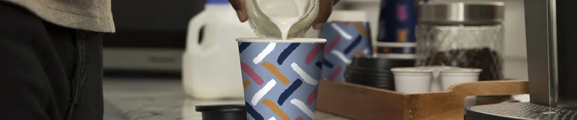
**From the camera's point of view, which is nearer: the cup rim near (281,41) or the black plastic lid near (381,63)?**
the cup rim

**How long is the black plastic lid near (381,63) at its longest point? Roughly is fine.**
8 centimetres

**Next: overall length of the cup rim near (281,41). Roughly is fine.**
9 centimetres

